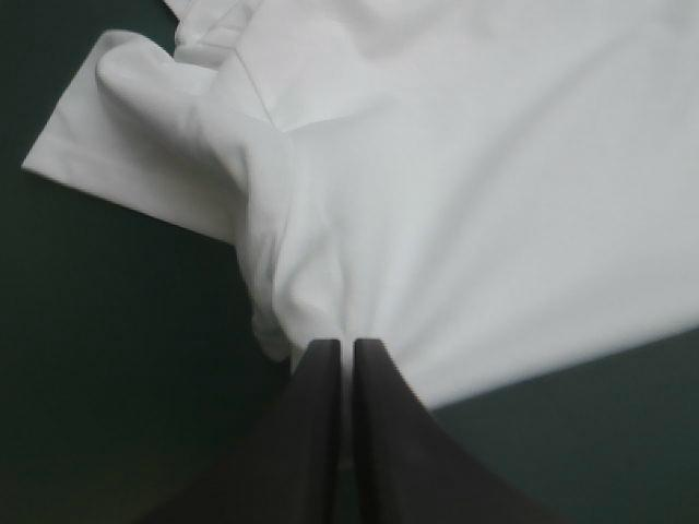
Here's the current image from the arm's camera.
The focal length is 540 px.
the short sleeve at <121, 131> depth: 26.5 cm
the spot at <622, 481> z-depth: 23.1 cm
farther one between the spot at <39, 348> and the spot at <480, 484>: the spot at <39, 348>
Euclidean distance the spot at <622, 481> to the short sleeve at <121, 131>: 27.6 cm
